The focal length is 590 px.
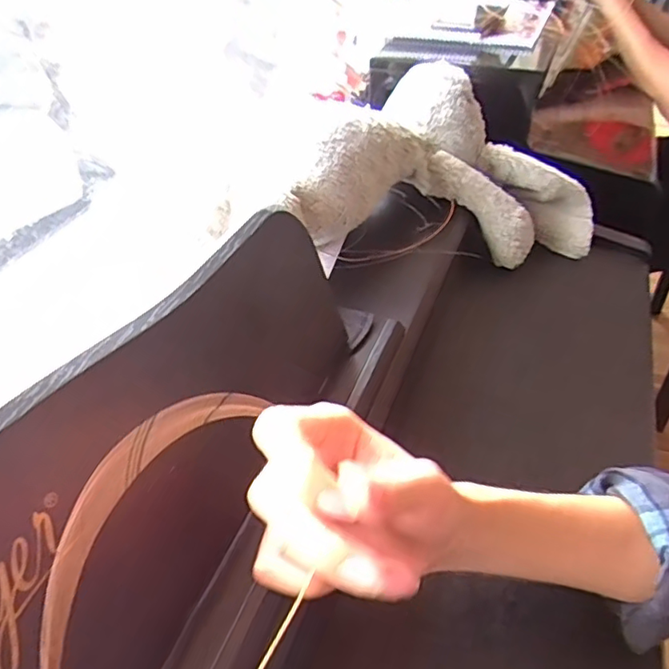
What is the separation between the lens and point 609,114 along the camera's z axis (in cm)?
113.2

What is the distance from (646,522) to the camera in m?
0.323

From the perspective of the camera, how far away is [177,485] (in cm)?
27.5

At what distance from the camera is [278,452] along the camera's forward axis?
0.227m

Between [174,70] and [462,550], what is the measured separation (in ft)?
4.583

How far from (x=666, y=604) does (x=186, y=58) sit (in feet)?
4.624

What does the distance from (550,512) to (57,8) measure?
67.40 inches

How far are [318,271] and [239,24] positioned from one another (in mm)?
1014

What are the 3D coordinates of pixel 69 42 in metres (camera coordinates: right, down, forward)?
(-0.682, -0.749, 1.513)

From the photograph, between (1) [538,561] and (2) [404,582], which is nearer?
(2) [404,582]

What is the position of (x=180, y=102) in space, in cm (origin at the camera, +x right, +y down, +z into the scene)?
(-37.1, -55.9, 141.7)

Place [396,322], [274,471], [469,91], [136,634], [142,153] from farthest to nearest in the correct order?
[142,153], [469,91], [396,322], [136,634], [274,471]

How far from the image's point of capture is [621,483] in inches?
13.98

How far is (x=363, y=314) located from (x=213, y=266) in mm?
173

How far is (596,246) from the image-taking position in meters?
0.678

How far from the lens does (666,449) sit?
134.7cm

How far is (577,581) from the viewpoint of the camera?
33.6 cm

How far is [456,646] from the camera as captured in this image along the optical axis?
350 millimetres

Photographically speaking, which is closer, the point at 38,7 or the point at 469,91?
the point at 469,91

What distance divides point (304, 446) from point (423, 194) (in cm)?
43.6

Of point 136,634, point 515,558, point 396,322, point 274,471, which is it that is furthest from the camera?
point 396,322

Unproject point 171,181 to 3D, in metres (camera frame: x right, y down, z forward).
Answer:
(-0.372, -0.350, 1.347)

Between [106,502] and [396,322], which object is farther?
[396,322]
